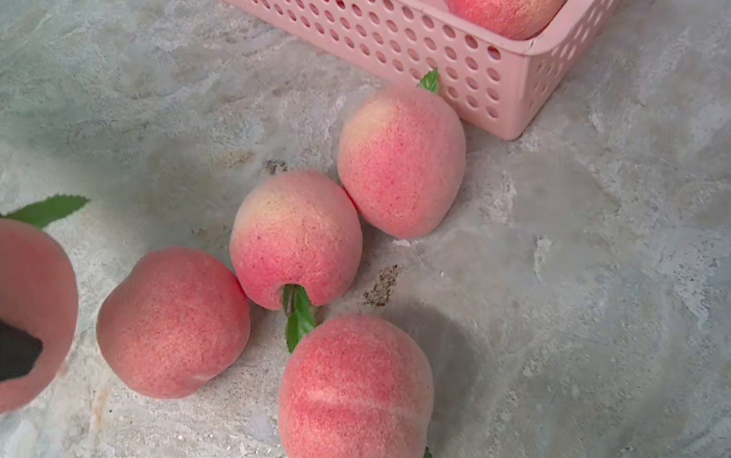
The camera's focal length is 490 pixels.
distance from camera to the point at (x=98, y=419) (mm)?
The camera is 287 mm from the point at (x=98, y=419).
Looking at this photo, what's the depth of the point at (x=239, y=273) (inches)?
Looks like 10.4 in.
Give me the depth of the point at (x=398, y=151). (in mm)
Approximately 263 mm.
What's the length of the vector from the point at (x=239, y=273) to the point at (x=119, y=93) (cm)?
Estimated: 25.2 cm.
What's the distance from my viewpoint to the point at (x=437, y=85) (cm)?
About 32.2 cm.
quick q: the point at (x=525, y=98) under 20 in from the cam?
Yes.
